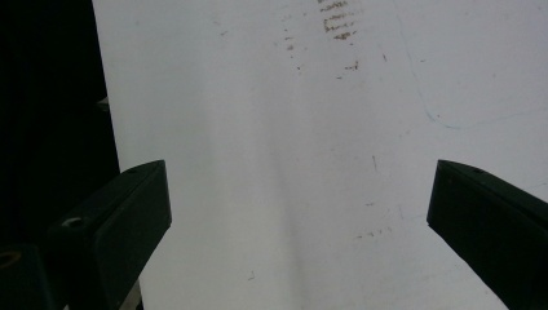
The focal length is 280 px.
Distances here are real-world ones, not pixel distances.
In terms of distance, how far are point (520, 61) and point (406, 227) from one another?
20.7 centimetres

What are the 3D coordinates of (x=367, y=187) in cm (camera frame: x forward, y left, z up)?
(26.4, -8.9, -3.1)

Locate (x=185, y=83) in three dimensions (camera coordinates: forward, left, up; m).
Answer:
(0.273, 0.086, 0.069)

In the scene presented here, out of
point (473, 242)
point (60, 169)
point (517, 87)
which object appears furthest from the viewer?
point (60, 169)

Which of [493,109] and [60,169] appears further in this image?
[60,169]

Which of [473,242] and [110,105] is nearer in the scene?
[473,242]

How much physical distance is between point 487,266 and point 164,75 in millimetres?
279

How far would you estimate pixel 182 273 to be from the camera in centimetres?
25.2

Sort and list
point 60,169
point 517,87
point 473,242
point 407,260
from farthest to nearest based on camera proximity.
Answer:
1. point 60,169
2. point 517,87
3. point 407,260
4. point 473,242

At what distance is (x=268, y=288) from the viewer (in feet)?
0.827

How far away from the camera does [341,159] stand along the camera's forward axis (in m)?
0.267

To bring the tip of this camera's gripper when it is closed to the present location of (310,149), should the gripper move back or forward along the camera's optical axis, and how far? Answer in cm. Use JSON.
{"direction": "forward", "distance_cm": 15.5}

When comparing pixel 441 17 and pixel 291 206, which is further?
pixel 441 17

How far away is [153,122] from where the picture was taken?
0.268 metres

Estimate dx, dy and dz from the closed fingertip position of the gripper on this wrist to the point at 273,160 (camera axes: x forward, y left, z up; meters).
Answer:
(0.153, 0.009, 0.001)

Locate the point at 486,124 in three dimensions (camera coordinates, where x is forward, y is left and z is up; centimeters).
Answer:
(27.4, -20.9, 2.9)

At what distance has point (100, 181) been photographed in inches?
14.63

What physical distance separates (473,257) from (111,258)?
0.095 meters

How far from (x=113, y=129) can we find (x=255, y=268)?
186 mm

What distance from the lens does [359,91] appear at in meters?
0.275

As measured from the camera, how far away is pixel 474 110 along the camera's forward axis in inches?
10.83

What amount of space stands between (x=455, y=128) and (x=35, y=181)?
0.478 metres

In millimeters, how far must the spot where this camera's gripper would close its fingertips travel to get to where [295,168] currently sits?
153

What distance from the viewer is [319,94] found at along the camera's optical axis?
274 mm

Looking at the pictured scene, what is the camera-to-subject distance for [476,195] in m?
0.077

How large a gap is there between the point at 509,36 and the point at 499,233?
0.317m

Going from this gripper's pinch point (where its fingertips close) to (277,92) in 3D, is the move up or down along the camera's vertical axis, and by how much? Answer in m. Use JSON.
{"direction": "up", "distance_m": 0.067}
